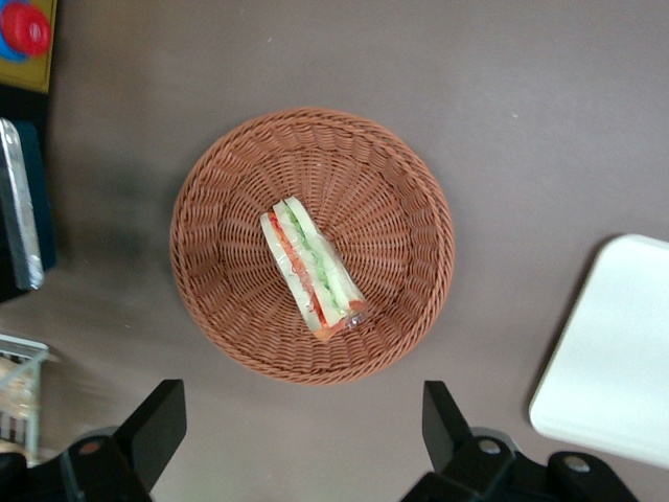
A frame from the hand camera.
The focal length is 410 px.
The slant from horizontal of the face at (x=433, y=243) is 66°.
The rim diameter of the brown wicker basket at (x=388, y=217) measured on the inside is 27 centimetres.
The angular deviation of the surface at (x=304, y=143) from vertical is 31°.
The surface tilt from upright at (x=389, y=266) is 85°.
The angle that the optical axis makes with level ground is 75°.
